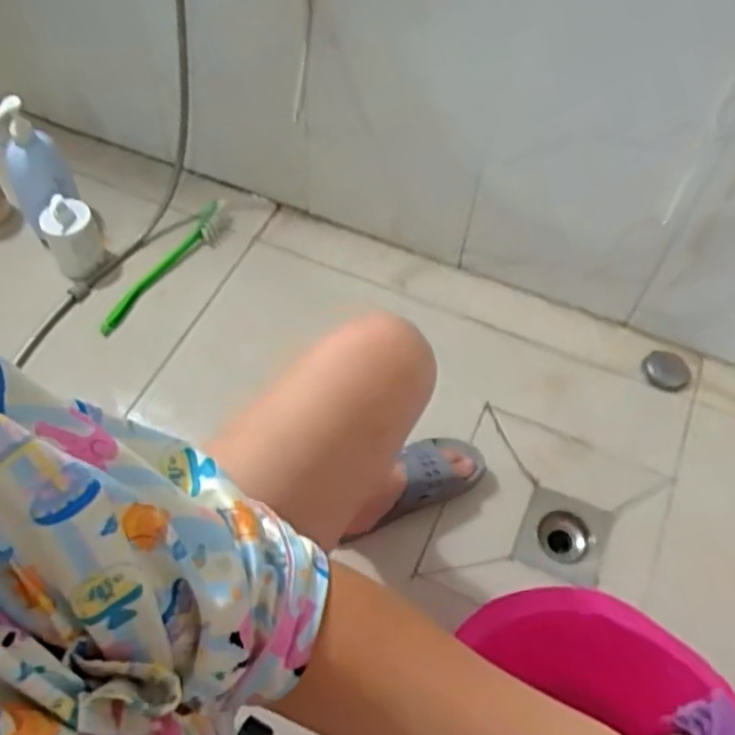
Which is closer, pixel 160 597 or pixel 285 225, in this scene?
pixel 160 597

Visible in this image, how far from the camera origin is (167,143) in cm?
140.8

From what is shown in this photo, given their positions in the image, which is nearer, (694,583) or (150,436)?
(150,436)

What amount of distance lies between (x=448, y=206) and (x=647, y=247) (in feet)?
1.075

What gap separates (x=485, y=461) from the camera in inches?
43.98

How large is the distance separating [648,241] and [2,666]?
110.3cm

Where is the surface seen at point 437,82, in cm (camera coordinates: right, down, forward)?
(10.4, -42.5, 107.7)

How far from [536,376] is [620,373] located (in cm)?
15.1

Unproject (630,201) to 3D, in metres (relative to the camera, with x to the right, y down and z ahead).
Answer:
(0.398, -0.251, 1.098)

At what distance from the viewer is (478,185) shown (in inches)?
46.54

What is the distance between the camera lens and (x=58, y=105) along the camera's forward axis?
1.440 m

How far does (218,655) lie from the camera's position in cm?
32.9

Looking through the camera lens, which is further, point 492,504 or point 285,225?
point 285,225

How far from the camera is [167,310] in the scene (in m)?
1.226

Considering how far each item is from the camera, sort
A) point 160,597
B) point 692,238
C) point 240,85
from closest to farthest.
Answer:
point 160,597, point 692,238, point 240,85

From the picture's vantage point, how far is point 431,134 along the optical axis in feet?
3.755

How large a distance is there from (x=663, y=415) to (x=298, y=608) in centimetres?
95.9

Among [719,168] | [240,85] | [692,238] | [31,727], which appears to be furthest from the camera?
[240,85]

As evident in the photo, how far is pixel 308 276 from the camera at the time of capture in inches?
52.42

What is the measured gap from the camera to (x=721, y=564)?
113.3 centimetres

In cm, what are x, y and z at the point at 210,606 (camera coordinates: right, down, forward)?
(-6.9, 10.6, 31.8)

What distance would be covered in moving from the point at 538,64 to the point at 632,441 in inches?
23.19

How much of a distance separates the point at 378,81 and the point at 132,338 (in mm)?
582
